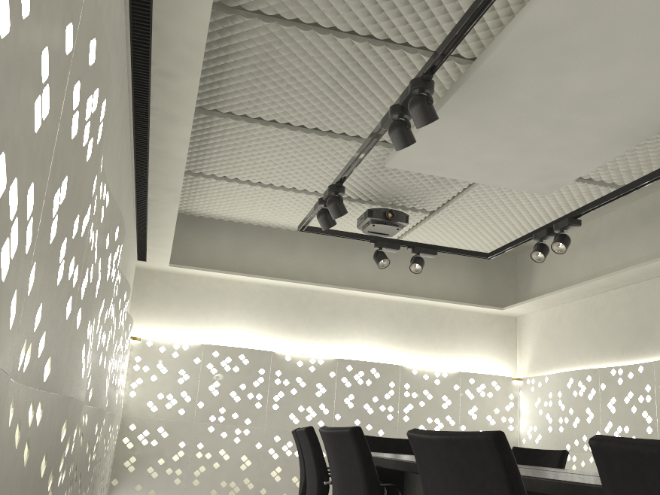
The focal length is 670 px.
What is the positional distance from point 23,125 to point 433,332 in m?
5.86

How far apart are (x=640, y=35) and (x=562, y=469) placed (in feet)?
6.43

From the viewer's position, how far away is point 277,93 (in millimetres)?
3621

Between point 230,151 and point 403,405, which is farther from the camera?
point 403,405

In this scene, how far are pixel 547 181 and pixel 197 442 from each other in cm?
350

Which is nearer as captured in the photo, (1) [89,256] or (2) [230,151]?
(1) [89,256]

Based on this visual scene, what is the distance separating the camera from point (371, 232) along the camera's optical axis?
16.8 ft

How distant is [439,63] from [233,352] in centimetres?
379

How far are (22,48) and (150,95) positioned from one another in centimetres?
210

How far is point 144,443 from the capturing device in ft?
18.0

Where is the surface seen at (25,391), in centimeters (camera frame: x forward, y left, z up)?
(117, 54, -26)

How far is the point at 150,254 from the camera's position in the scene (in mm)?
5316

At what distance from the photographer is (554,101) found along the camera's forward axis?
285cm

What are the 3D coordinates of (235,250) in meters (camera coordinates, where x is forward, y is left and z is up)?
(6.09, 0.87, -0.03)

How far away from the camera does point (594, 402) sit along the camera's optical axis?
17.2 ft

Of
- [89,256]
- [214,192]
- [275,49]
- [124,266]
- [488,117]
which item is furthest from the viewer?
[214,192]

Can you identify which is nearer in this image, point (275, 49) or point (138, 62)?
point (138, 62)

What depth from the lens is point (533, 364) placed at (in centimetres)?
627

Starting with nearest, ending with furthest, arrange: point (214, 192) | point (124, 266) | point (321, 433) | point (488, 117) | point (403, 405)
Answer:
1. point (321, 433)
2. point (488, 117)
3. point (124, 266)
4. point (214, 192)
5. point (403, 405)

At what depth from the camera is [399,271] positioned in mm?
6469

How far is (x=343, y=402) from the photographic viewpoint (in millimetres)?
5862

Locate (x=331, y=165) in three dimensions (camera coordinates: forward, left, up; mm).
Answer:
(4521, -10, 557)

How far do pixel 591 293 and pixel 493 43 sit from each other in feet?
11.5
